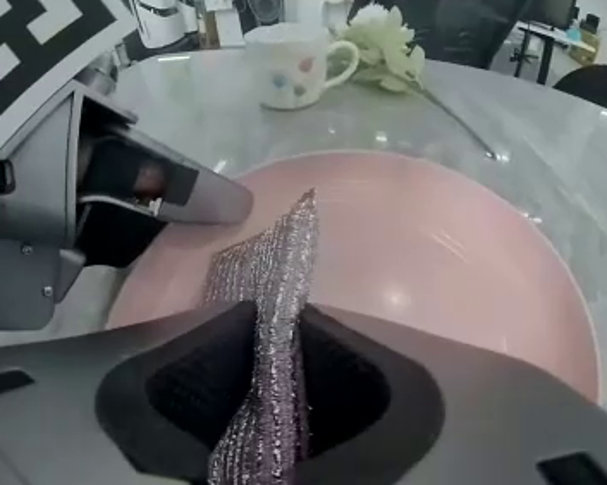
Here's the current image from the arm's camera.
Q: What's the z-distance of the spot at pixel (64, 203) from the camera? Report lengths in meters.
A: Estimated at 0.07 m.
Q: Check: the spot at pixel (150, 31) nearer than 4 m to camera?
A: yes
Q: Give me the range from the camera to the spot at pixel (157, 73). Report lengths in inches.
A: Maybe 16 in.
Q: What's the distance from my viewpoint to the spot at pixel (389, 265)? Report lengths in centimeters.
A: Approximately 17 cm.
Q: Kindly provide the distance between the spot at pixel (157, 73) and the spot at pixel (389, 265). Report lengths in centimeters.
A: It's about 56 cm.
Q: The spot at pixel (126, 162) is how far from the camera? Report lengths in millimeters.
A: Close to 89 mm.
